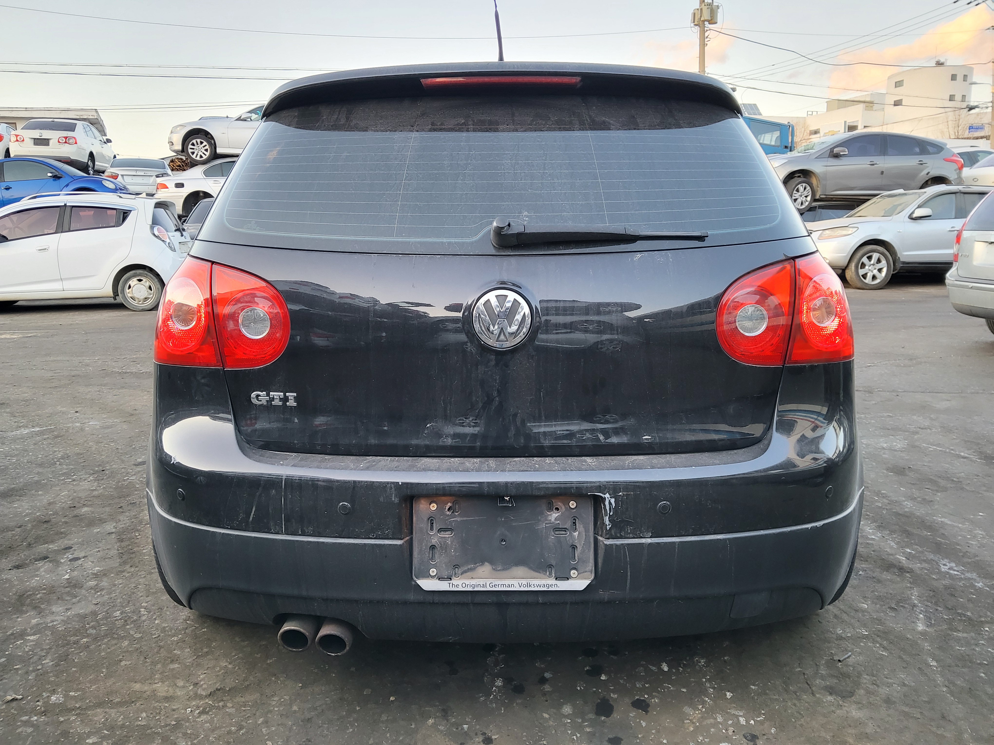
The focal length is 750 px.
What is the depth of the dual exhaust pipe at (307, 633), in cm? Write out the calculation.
Edge pixels: (279, 631), (353, 638)
True size ≈ 15.1 cm
Size in the image = sqrt((353 - 279)^2 + (638 - 631)^2) = 74 px
Distance = focal length * true size / size in the image = 750 * 15.1 / 74 = 153.0 cm
